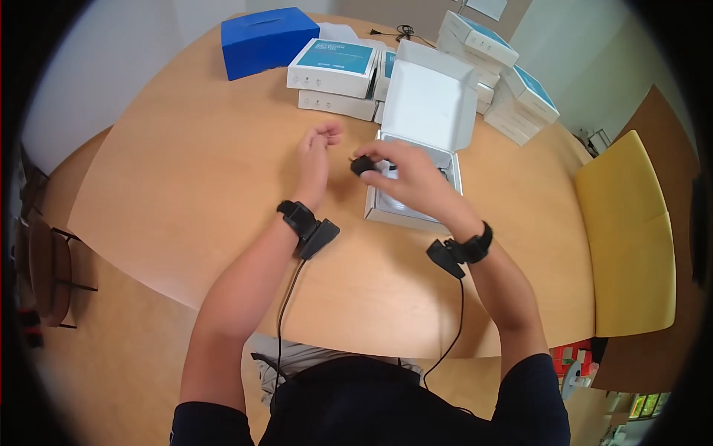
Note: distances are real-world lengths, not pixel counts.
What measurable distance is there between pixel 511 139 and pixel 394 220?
0.574m

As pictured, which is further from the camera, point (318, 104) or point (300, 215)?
point (318, 104)

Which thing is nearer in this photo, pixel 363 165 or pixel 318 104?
pixel 363 165

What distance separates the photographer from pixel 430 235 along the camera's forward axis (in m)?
0.415

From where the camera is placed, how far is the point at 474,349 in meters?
0.356

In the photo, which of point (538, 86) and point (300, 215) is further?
point (538, 86)

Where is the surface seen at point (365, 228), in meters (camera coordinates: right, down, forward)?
(0.012, -0.006, 0.398)

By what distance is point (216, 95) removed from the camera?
0.459 m

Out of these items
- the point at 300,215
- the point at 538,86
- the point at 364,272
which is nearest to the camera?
the point at 300,215

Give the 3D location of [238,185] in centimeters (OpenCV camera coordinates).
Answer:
(-22.8, -8.8, 38.6)

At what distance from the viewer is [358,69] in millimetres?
388

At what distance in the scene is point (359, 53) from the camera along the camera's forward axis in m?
0.408

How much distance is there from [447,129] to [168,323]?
0.964m

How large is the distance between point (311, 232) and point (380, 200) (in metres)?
0.124

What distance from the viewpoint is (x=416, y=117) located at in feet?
1.346

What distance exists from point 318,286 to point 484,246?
258 millimetres

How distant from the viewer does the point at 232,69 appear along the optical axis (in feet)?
1.368

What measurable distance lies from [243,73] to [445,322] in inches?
29.55

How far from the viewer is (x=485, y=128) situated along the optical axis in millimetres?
590

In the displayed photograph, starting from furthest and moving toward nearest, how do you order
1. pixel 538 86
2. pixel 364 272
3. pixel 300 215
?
pixel 538 86
pixel 364 272
pixel 300 215

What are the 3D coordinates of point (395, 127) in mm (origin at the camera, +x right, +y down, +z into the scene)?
(73, -205, 416)

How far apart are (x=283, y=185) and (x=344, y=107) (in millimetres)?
224

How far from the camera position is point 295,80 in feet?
1.283
